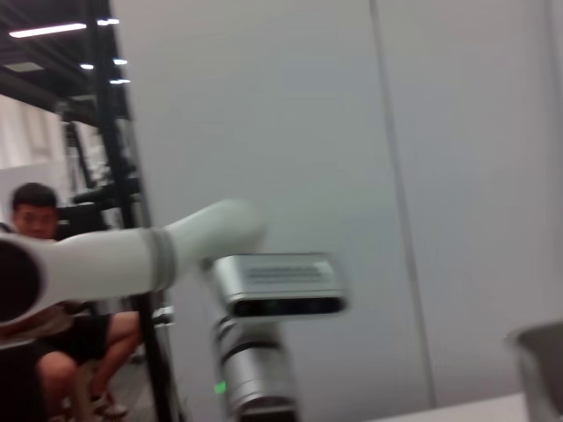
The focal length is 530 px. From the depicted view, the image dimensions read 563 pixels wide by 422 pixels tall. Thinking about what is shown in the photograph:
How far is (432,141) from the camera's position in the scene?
2.515 ft

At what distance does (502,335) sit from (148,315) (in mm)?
657

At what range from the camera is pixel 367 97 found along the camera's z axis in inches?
30.08

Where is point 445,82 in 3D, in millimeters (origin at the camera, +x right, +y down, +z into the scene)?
(224, -186, 757)

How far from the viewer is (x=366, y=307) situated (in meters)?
0.80

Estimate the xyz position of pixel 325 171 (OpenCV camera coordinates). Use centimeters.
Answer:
(5.6, -6.2, 77.9)

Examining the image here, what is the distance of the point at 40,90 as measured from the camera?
4.20 m

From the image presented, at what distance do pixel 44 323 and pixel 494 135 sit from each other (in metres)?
1.92

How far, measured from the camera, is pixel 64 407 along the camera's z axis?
6.890ft

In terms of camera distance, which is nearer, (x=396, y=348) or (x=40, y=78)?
(x=396, y=348)

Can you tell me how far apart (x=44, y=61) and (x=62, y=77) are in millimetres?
284

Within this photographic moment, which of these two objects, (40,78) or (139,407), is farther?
(40,78)

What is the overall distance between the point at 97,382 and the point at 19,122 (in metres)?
2.74

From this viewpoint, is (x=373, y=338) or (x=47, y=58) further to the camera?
(x=47, y=58)

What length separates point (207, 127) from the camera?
781 millimetres

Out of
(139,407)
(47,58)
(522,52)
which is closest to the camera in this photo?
(522,52)

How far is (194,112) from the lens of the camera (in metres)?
0.78

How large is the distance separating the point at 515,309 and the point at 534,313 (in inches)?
1.05

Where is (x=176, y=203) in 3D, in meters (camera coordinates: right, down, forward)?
(-0.166, -0.016, 0.802)

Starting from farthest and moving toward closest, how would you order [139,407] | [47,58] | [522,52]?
[47,58] → [139,407] → [522,52]

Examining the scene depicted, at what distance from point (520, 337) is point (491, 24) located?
1.619 feet

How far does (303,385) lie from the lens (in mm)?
817

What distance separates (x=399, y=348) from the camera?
0.80 metres
